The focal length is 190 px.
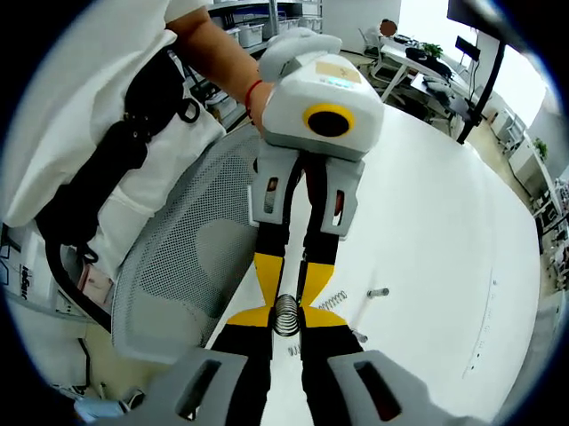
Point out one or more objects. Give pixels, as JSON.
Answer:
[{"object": "grey mesh chair", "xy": [179, 257]}]

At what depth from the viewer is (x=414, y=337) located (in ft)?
0.766

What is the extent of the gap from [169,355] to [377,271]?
39.3cm

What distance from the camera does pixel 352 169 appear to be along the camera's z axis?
137 mm

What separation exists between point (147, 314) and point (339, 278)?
317 millimetres

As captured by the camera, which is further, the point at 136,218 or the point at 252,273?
the point at 252,273

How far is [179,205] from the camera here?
246 millimetres

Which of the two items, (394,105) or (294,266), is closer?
(294,266)

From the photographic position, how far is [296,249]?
32.3 cm

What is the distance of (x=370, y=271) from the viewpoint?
29.8cm

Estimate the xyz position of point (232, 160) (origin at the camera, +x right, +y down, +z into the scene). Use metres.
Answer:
(-0.090, -0.097, 0.285)

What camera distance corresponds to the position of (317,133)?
0.101 metres

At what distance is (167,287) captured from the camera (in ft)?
0.768

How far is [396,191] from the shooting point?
14.25 inches

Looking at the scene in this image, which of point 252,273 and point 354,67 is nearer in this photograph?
point 354,67

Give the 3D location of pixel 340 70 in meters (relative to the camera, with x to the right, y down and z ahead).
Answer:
(0.029, -0.083, 0.076)

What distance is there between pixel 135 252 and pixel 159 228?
0.170ft

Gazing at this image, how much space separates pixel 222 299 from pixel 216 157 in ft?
0.830
